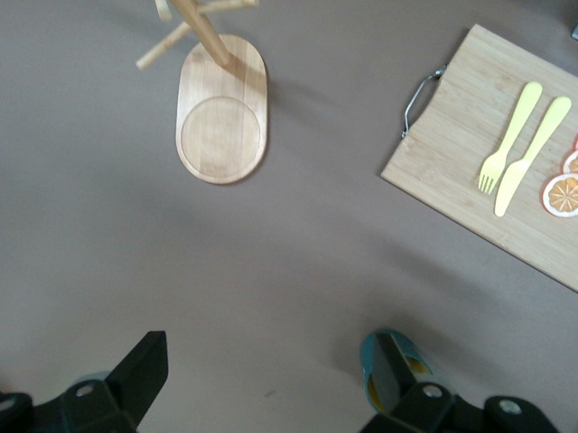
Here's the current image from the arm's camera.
Looking through the camera, the spot at (x=143, y=368) is about 13 cm away.
Looking through the camera, the spot at (x=378, y=78) is about 50 cm away.
In this image, the depth of the spot at (x=85, y=30) is roughly 55 cm.
